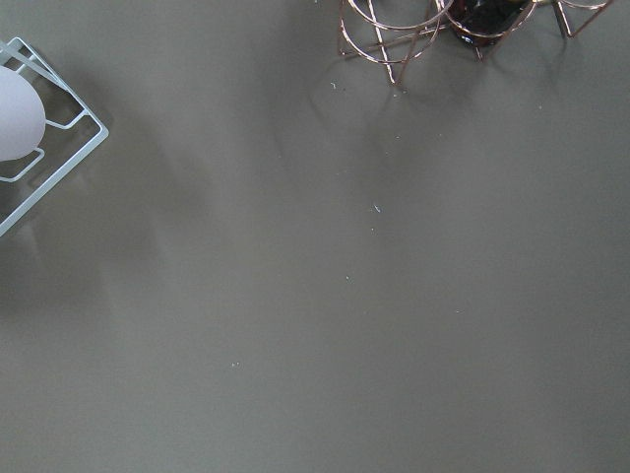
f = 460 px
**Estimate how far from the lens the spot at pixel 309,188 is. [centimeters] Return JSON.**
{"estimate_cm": 44.4}

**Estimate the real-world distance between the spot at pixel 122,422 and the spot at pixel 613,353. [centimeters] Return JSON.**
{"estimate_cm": 47.2}

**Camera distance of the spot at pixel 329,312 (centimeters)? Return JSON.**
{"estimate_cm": 43.9}

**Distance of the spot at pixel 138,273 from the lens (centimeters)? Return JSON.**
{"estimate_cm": 44.5}

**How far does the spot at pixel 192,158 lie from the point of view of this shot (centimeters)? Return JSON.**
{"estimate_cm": 44.8}

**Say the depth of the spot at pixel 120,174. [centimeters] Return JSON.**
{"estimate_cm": 45.0}

